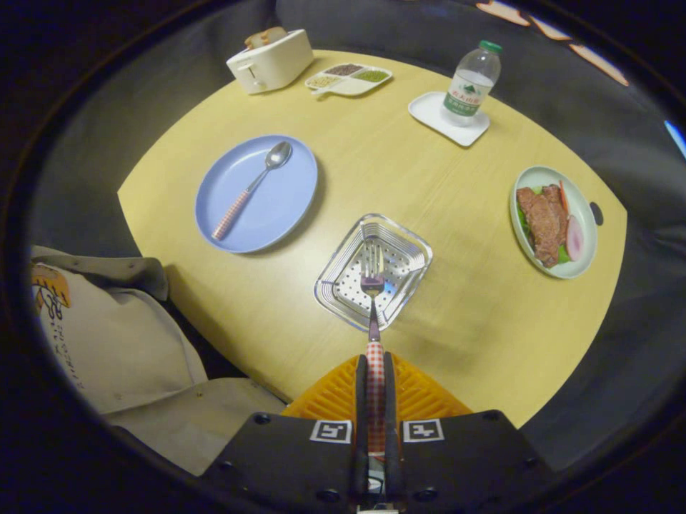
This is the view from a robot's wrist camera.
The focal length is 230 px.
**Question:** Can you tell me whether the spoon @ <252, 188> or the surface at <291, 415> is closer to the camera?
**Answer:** surface at <291, 415>

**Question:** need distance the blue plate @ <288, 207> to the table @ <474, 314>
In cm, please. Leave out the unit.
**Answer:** 31.0

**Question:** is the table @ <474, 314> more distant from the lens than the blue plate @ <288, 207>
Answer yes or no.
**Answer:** No

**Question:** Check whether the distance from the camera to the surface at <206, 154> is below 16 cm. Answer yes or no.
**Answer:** No

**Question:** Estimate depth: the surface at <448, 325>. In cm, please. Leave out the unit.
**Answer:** 27.4

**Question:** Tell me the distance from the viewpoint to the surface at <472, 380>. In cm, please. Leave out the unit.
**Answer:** 25.3

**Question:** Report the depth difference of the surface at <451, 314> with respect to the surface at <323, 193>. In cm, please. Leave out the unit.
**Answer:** -5.2

